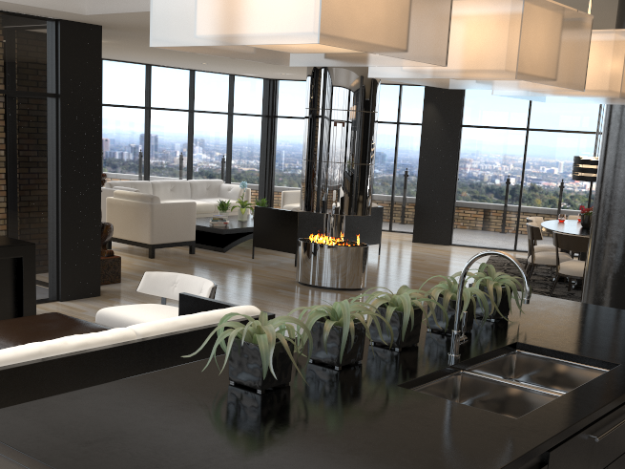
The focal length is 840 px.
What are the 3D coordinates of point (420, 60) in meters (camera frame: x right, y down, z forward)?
(0.27, -0.43, 2.14)

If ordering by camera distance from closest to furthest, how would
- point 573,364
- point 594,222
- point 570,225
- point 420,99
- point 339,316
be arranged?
point 339,316
point 573,364
point 594,222
point 570,225
point 420,99

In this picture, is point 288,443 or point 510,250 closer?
point 288,443

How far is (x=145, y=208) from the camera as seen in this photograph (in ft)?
37.5

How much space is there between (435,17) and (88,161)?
6894 millimetres

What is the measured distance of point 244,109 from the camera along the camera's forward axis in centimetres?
1609

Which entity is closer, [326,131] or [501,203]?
[326,131]

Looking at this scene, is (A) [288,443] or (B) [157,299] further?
(B) [157,299]

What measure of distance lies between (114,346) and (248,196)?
432 inches

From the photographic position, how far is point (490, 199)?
14392 mm

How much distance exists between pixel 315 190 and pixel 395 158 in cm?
632

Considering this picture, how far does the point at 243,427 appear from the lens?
2.23m

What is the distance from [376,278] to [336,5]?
9143 mm

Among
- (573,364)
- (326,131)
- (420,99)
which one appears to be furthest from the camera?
(420,99)

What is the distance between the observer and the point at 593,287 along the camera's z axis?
5.24 meters

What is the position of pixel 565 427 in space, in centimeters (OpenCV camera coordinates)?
(72, 55, 238)

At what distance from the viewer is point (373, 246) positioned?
13.9 meters

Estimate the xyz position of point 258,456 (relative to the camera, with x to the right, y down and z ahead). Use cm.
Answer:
(-13, 54, 204)

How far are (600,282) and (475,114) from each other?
9476 mm

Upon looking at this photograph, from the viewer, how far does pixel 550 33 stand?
8.88ft

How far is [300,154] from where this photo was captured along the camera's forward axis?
1657cm

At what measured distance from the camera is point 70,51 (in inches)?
326

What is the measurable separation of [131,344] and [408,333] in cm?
168
